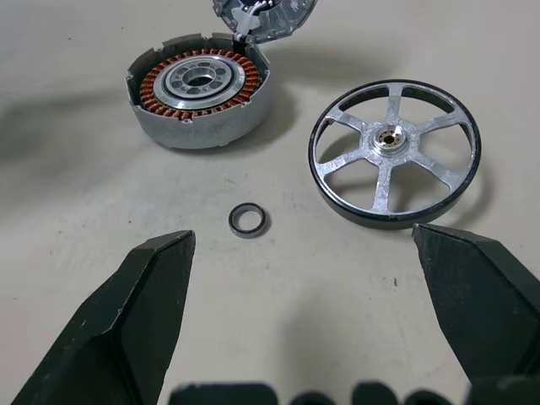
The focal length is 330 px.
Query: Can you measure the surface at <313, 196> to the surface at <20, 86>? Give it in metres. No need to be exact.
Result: approx. 0.24 m
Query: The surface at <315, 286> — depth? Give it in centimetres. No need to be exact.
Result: approx. 15 cm
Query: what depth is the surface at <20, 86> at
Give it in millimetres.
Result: approx. 252 mm
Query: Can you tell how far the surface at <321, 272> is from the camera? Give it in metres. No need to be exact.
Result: approx. 0.16 m
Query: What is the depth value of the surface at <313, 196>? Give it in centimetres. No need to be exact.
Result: approx. 18 cm
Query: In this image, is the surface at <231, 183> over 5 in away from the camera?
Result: yes
